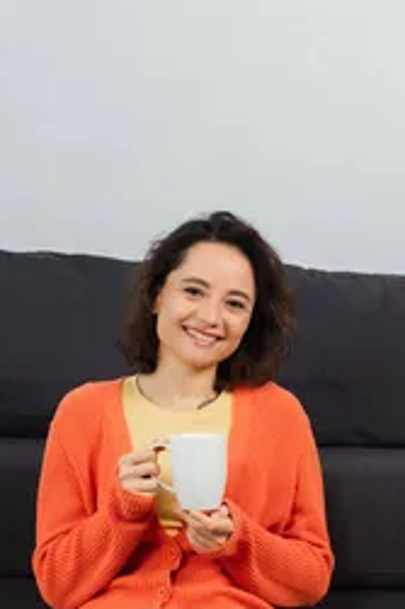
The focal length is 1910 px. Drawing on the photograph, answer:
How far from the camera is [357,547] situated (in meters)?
3.23

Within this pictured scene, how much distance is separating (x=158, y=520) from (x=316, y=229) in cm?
147

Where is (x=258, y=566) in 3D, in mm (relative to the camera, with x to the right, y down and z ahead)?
(81, 382, 2781)

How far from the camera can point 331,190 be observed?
13.6ft

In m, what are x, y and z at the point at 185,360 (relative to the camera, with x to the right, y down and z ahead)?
(-0.03, 0.08, 2.86)

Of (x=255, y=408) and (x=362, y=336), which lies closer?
(x=255, y=408)

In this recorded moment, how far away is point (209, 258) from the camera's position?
2.84 meters

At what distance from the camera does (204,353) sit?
2834 millimetres

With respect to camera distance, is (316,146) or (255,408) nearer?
(255,408)

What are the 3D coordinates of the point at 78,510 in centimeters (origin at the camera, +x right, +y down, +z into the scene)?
(-18, 31, 284)

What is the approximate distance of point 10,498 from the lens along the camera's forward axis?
3.24 m

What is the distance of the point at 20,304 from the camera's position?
374 cm

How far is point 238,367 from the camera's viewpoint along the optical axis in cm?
292

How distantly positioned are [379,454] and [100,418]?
76 centimetres

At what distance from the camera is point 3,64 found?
415 centimetres

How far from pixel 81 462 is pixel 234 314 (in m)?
0.32

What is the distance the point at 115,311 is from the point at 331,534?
75cm

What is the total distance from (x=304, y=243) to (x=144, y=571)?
150 cm

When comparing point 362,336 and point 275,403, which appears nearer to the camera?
point 275,403

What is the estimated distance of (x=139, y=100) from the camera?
4.15 meters

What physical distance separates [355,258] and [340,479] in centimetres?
101
